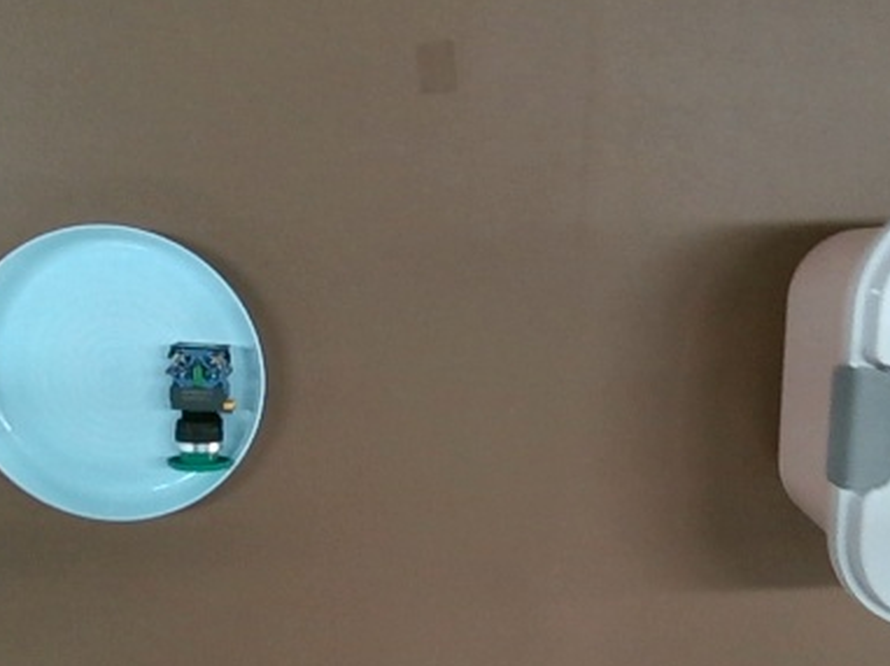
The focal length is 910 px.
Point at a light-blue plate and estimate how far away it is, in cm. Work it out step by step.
Pixel: (73, 320)
Endpoints: (0, 262), (219, 481)
Size in pixels = √((219 − 0)² + (481 − 262)²) = 310 px
Real size ≈ 18.5 cm
Depth = focal length × real size ÷ size in pixels = 910 × 18.5 ÷ 310 = 54.3 cm
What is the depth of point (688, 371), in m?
0.605
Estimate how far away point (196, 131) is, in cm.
54.1
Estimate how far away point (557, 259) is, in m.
0.579
